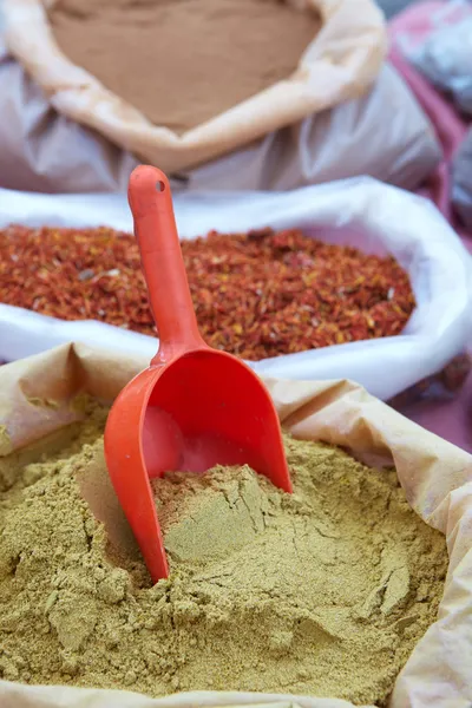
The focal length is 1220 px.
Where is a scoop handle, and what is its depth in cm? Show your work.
Location: (163, 262)
Edge pixels: (144, 165), (179, 352)
Apparent span = sqrt((179 - 144)^2 + (352 - 165)^2) = 190 px
True span ≈ 10.0 cm
Distance = focal length * true span / apparent span = 1220 * 10.0 / 190 = 64.2 cm
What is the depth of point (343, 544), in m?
0.653
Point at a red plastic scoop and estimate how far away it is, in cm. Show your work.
Location: (179, 389)
Edge pixels: (158, 170), (165, 574)
Apparent span = sqrt((165 - 158)^2 + (574 - 170)^2) = 404 px
True span ≈ 22.2 cm
Distance = focal length * true span / apparent span = 1220 * 22.2 / 404 = 67.0 cm
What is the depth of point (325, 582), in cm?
62.4
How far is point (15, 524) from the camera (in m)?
0.631
